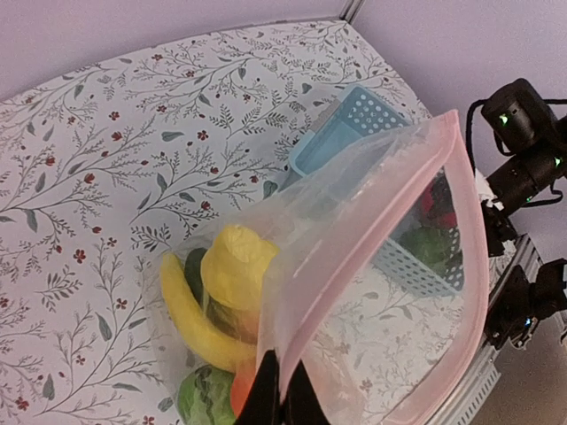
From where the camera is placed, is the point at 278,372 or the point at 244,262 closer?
the point at 278,372

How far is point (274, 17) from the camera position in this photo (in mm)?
587

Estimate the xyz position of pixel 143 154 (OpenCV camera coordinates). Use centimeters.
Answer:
(-18.7, -7.4, 38.1)

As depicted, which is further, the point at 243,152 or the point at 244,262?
the point at 243,152

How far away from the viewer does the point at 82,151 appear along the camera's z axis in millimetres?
356

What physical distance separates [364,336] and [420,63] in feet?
2.041

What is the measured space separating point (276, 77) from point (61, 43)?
38.2 centimetres

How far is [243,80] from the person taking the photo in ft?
1.579

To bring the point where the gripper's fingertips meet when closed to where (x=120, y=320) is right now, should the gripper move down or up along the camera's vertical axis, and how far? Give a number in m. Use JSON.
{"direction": "down", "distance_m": 0.075}

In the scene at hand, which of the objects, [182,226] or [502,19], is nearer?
[182,226]

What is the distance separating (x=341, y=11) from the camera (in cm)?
68.2

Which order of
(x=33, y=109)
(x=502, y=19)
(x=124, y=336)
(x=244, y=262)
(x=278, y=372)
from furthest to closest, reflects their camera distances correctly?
(x=502, y=19)
(x=33, y=109)
(x=124, y=336)
(x=244, y=262)
(x=278, y=372)

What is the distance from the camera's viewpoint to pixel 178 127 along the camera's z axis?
0.412m

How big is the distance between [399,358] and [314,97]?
1.448ft

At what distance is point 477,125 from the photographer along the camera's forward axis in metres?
0.569

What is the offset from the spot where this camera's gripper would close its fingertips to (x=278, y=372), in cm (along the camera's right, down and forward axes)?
(-0.1, -0.6, -1.7)

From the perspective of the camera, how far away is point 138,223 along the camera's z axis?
1.130 feet

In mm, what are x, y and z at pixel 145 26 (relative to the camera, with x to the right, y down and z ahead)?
(-238, -322, 430)

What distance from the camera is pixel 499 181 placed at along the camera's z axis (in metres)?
0.294

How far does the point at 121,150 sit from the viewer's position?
14.69 inches

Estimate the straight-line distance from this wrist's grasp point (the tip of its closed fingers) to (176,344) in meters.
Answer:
0.261

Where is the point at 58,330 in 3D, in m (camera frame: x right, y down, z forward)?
(-0.257, 0.142, 0.265)

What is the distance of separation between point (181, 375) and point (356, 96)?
0.457 m

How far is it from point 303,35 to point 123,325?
63.1 centimetres

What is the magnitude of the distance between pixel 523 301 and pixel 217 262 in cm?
53.3

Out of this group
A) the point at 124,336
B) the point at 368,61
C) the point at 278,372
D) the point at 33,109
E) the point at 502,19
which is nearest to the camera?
the point at 278,372

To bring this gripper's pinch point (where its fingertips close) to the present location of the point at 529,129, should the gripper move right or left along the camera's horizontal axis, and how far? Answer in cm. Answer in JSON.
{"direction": "right", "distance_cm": 26.2}
